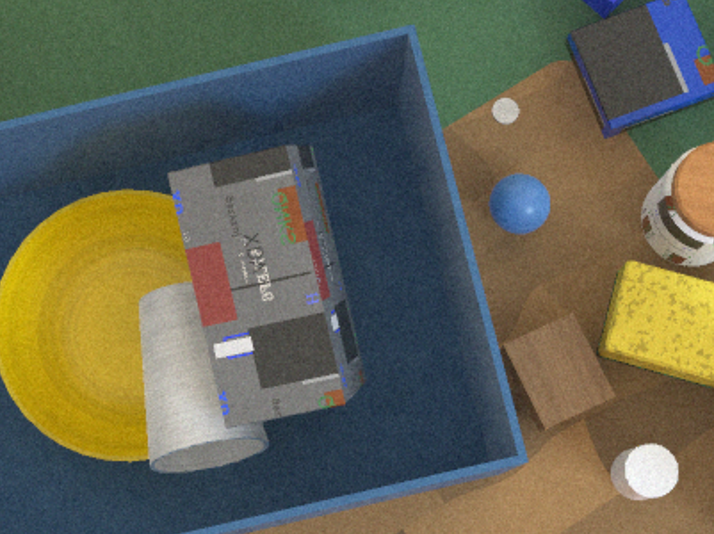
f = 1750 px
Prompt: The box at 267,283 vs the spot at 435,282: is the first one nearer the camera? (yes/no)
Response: Yes.

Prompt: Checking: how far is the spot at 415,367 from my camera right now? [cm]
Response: 116.0

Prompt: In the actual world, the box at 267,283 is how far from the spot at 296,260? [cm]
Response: 2.1

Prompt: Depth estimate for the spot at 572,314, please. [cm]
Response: 113.7

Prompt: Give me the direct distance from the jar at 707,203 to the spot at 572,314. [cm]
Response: 12.0

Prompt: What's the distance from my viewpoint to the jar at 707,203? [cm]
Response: 107.1

